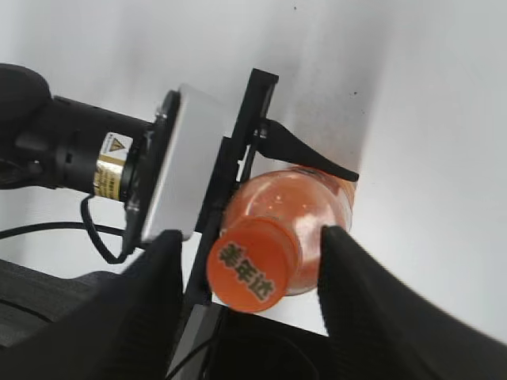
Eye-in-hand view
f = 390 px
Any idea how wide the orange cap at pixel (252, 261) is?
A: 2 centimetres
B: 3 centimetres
B
